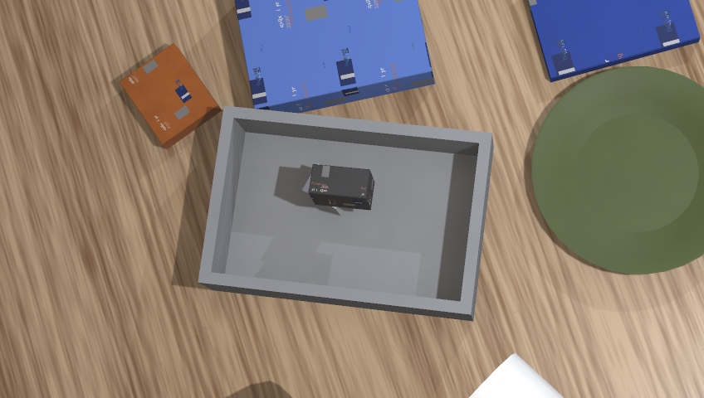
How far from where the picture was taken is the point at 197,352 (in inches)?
66.33

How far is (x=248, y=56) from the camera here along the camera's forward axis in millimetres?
1679

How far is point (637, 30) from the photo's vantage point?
167.2 centimetres

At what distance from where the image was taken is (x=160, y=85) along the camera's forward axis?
171.8 cm

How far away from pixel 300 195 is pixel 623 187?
14.38 inches

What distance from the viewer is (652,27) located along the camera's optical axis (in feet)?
5.480

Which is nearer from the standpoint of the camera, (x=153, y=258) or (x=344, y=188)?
(x=344, y=188)

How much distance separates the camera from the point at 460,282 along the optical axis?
1.661 metres

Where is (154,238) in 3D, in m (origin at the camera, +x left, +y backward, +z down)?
(0.229, -1.714, 0.046)

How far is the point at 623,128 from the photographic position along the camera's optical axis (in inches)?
65.72

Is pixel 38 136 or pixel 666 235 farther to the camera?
pixel 38 136

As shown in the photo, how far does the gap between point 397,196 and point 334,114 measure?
0.122 m

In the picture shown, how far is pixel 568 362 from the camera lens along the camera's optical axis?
5.363 ft

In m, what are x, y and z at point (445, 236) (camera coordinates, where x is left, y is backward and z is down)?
(-0.105, -1.672, 0.043)

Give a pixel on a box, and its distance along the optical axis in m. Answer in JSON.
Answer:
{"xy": [170, 96], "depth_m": 1.714}

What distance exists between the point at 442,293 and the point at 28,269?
48.3cm

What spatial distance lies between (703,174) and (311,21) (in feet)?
1.544
